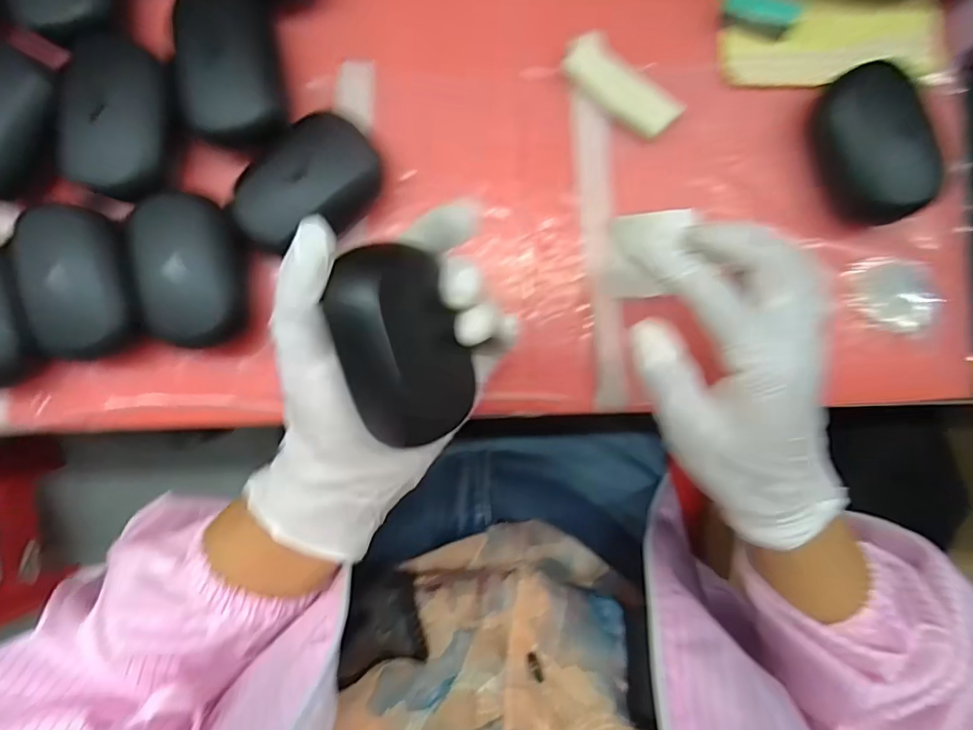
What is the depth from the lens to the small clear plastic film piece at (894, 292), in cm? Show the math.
Edges: (850, 300), (943, 300)
True size across the line of sight ≈ 5.4 cm
Apparent size = 943 − 850 = 93 px
Focal length ≈ 490 px
Distance from the camera = focal length × true size ÷ apparent size = 490 × 5.4 ÷ 93 = 28.5 cm
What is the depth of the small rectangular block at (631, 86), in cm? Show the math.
Edges: (569, 44), (667, 127)
True size across the line of sight ≈ 7.4 cm
Apparent size = √((667 − 569)² + (127 − 44)²) = 128 px
Distance from the camera = focal length × true size ÷ apparent size = 490 × 7.4 ÷ 128 = 28.3 cm
